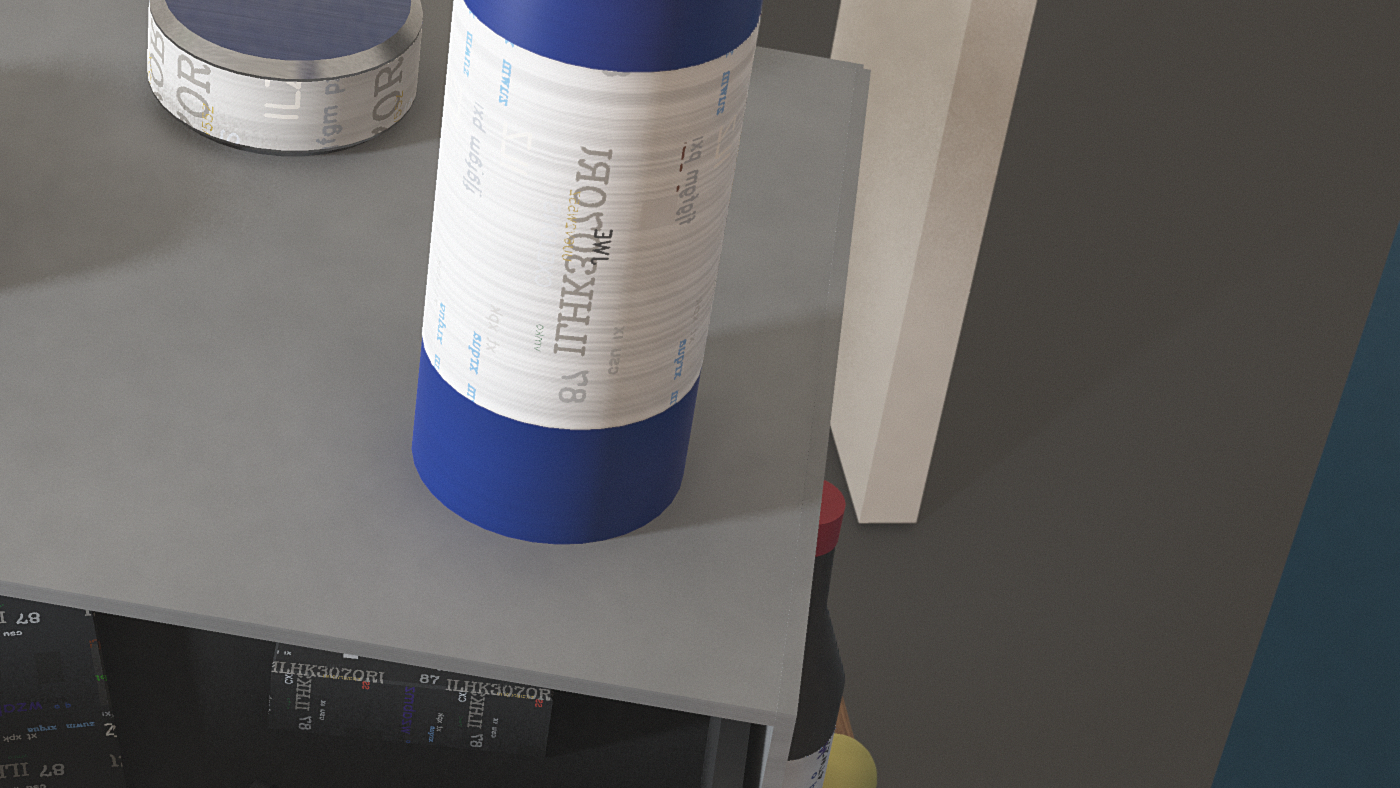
Which is further off, the can at x=285, y=70 or the surface at x=827, y=699?
The surface at x=827, y=699.
What's the straight distance from the surface at x=719, y=44 over to the can at x=285, y=70, in feet?
0.8 ft.
From where this photo was taken, how far away is the surface at x=1058, y=770, in feet?
8.2 ft.
